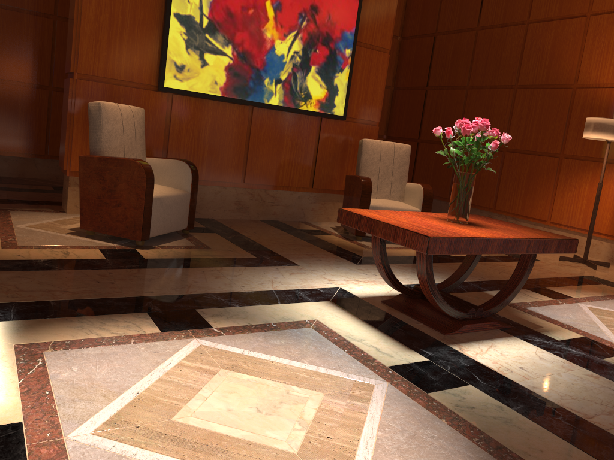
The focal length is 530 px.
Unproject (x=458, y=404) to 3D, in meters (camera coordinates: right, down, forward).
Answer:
(0.56, 0.73, 1.97)

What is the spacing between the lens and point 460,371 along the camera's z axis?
7.48 feet

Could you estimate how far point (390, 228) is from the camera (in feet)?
8.55

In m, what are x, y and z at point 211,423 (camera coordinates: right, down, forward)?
(-0.29, 0.66, 1.63)

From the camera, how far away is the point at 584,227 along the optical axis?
19.4ft

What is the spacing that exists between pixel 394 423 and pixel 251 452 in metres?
0.52

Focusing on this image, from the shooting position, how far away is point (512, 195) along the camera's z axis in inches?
264

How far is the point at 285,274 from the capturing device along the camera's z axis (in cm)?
347

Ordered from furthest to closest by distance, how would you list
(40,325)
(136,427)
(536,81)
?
(536,81) > (40,325) > (136,427)

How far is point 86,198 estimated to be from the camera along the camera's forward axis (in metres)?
3.76

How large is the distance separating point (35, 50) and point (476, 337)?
5.70 metres

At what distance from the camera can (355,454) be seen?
5.14 feet

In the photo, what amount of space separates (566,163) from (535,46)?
154 cm

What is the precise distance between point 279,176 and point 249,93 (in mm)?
899

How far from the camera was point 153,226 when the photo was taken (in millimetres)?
3773

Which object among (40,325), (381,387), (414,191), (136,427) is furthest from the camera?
(414,191)

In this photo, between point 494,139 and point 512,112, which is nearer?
point 494,139

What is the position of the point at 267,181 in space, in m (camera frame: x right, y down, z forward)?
(-0.40, -0.27, 5.38)

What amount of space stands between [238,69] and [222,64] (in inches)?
6.6

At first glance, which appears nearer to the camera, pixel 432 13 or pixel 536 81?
pixel 536 81

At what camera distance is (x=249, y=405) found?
1768 millimetres

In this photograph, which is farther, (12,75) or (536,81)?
(536,81)

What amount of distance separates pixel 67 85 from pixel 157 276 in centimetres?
227
